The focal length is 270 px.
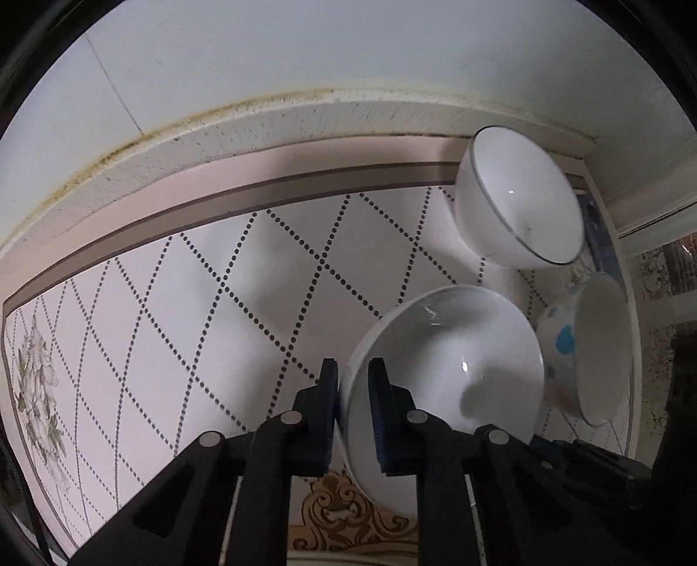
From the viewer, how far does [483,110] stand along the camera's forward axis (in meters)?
0.208

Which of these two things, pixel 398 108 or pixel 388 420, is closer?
pixel 388 420

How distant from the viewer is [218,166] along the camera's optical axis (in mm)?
185

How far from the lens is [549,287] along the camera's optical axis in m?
0.211

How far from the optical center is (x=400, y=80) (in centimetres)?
17.6

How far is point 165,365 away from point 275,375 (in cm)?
8.6

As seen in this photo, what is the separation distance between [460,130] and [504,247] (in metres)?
0.160

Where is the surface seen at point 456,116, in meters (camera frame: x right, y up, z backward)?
(0.108, 0.182, -0.214)

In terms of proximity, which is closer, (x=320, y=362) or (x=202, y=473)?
(x=202, y=473)

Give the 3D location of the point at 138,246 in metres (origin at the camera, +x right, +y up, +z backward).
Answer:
(-0.175, 0.039, -0.167)

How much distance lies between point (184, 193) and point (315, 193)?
111 millimetres

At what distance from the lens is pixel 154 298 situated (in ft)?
0.535

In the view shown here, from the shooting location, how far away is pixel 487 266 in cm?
20.3

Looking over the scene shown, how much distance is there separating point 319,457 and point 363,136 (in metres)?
0.238

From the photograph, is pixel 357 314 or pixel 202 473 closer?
pixel 202 473

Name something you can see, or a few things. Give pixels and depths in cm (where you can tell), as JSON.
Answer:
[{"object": "blue-spotted bowl", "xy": [584, 348]}, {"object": "dark-rimmed bowl", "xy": [518, 196]}, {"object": "dotted tablecloth", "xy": [174, 304], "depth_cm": 16.5}]

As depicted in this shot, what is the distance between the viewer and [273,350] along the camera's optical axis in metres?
0.169

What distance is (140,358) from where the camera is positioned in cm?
15.3
